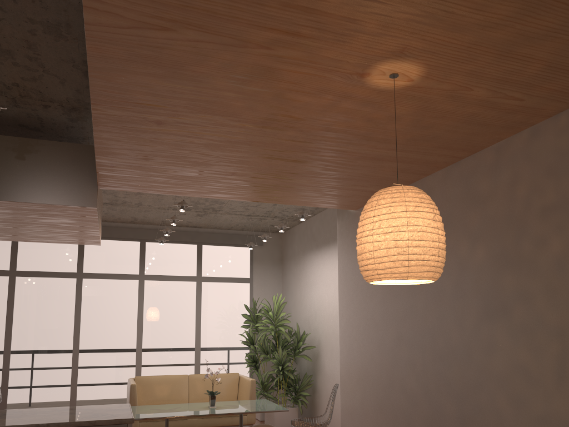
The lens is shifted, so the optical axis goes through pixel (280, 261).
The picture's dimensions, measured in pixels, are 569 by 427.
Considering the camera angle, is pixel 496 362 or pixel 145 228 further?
pixel 145 228

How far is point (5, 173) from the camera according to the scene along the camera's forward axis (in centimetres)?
418

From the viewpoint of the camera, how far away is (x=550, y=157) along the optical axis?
2914 mm

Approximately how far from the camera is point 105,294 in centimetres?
847

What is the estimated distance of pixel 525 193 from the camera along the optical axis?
308 cm

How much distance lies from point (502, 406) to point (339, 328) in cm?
244

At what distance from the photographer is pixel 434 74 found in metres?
2.43

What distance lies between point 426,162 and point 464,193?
14.4 inches

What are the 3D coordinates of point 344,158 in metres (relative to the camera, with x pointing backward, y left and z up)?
(-3.64, -0.47, 0.76)

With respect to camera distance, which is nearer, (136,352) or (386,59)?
(386,59)

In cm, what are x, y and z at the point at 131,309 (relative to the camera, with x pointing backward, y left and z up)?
(-858, 261, -84)

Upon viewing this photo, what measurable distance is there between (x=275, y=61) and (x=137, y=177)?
2.12 meters

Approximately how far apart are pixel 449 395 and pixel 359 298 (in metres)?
1.59

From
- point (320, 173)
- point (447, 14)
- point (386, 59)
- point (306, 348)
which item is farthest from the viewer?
point (306, 348)

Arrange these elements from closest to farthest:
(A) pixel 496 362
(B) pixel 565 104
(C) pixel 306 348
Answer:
(B) pixel 565 104 < (A) pixel 496 362 < (C) pixel 306 348

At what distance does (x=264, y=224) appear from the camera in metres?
8.88

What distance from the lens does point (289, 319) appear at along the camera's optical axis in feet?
29.8

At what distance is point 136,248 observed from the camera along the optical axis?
8735 mm

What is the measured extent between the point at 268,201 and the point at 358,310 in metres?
1.46

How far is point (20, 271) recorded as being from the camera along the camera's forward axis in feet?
26.5

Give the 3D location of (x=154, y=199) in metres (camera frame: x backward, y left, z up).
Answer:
(-7.13, 1.84, 0.89)

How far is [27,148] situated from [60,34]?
4.83 ft

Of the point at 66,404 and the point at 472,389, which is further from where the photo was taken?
the point at 66,404
